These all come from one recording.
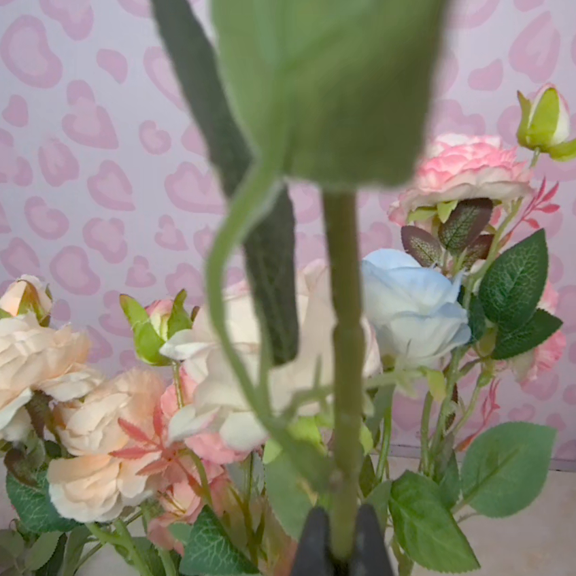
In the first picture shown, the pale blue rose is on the right.
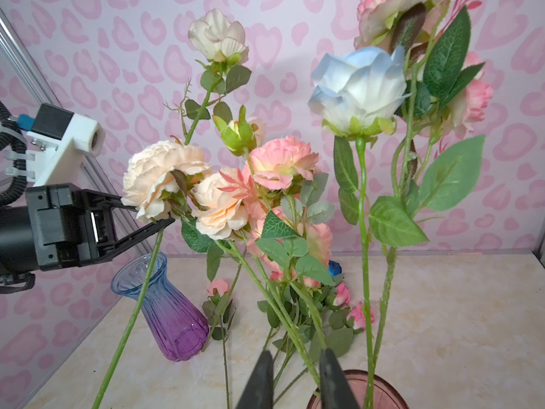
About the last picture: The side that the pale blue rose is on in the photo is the right.
